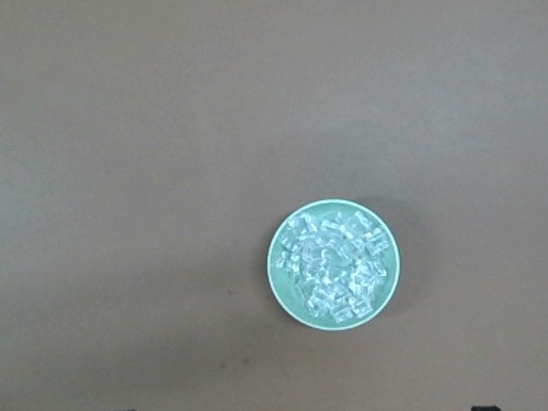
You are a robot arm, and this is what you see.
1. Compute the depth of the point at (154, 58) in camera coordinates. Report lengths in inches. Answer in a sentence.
The range from the camera to the point at (154, 58) is 25.0 inches.
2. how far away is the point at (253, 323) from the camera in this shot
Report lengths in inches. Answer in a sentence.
The camera is separated from the point at (253, 323) by 25.1 inches.
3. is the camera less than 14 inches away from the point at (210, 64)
No
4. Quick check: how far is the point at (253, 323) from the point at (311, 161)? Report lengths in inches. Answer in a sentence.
The distance from the point at (253, 323) to the point at (311, 161) is 7.6 inches.
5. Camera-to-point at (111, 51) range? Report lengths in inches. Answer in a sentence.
The camera is separated from the point at (111, 51) by 25.2 inches.
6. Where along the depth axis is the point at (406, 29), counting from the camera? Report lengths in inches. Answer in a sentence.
The distance between the lens and the point at (406, 29) is 23.6 inches.
